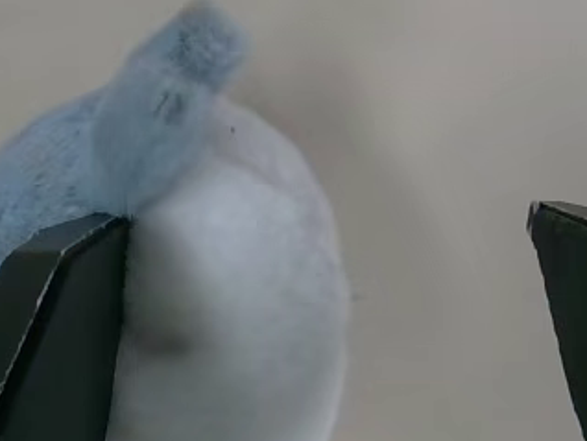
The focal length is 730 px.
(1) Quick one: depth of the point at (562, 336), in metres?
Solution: 0.100m
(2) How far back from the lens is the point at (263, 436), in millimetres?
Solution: 104mm
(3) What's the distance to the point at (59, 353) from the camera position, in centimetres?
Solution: 7.1cm
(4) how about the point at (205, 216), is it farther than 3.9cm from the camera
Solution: Yep
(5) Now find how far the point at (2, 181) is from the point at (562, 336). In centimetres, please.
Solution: 7.9cm
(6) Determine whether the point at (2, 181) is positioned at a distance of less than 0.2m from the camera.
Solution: Yep
